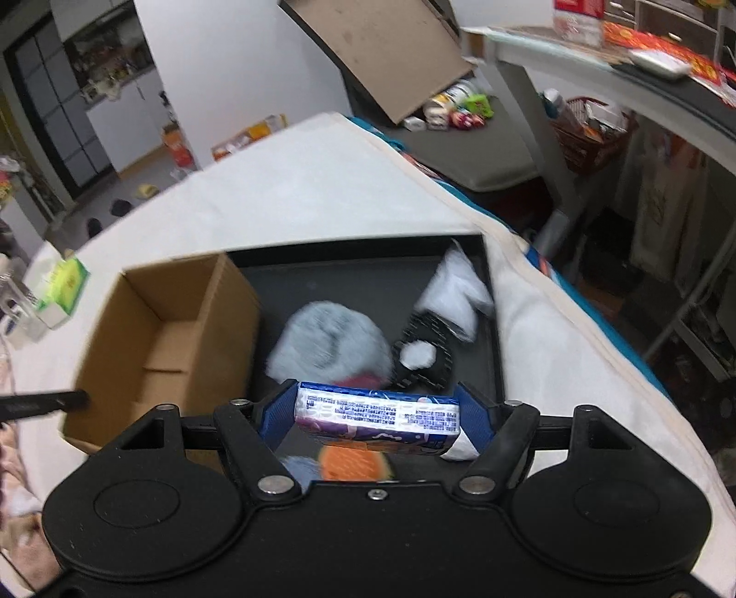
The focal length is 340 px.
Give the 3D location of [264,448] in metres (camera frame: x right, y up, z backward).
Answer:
(-0.025, -0.032, -0.068)

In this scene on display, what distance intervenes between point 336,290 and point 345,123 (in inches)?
18.72

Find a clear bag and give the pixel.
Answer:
(453,287)

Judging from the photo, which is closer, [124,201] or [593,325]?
[593,325]

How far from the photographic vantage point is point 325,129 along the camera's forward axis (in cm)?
67.0

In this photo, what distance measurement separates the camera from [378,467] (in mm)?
232

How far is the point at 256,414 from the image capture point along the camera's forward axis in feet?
0.33

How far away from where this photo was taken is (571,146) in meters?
0.46

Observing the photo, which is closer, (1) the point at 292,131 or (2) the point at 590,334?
(2) the point at 590,334

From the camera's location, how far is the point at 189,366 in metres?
0.23

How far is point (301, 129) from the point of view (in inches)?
27.68

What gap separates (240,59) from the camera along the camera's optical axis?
1.18m

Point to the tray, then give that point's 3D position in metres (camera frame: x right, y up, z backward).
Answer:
[350, 271], at (-0.032, 0.036, -0.389)

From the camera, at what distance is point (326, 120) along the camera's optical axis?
2.309ft

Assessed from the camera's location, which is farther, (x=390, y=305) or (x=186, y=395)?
(x=390, y=305)

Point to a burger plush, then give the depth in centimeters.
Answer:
(354, 464), 23.4 centimeters

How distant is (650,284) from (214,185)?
95.0 cm

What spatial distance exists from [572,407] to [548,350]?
60 millimetres

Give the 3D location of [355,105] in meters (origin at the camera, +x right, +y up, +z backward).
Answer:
(-0.053, 0.465, -0.712)

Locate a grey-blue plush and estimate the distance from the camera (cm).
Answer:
[331, 342], 26.3 cm

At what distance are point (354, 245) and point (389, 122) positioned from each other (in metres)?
0.46
